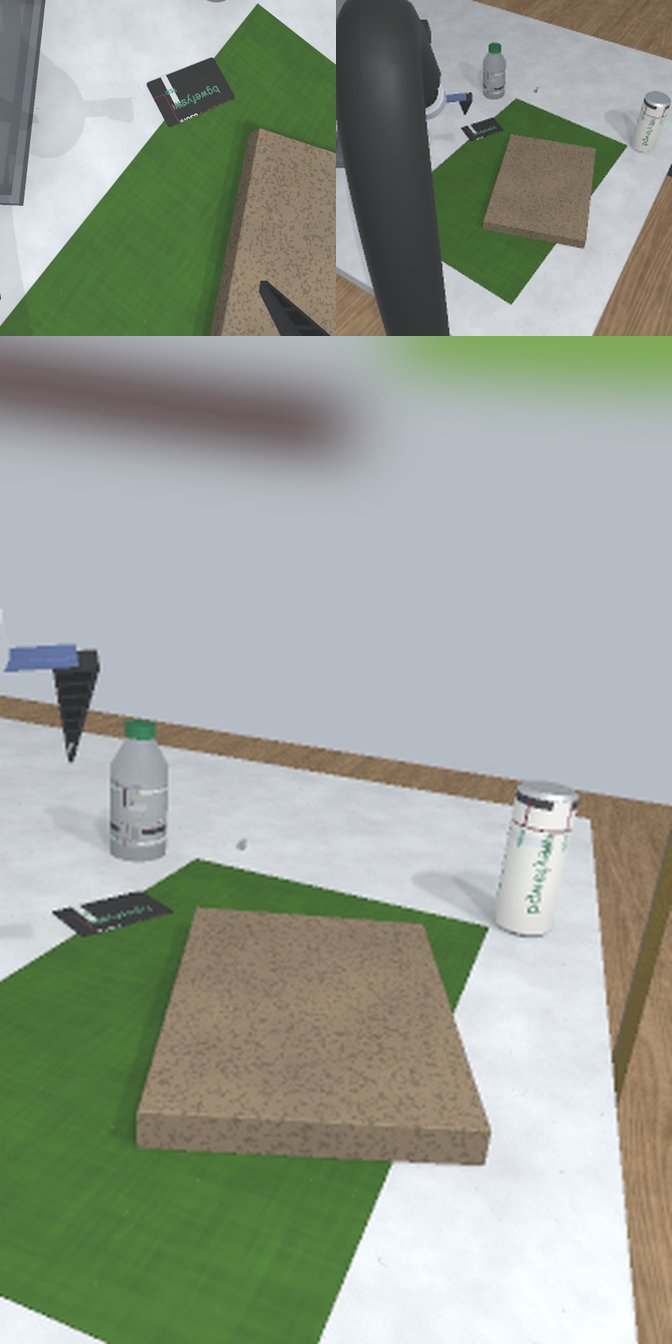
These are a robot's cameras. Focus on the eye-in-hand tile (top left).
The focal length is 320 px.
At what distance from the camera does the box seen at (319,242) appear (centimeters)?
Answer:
32.1 centimeters
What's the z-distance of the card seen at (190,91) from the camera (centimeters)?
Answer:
34.9 centimeters
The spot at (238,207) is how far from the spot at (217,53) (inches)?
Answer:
6.9 inches
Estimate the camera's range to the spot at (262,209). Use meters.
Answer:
0.314 meters
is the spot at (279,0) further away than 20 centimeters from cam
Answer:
yes
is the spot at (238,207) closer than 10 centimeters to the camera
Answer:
no
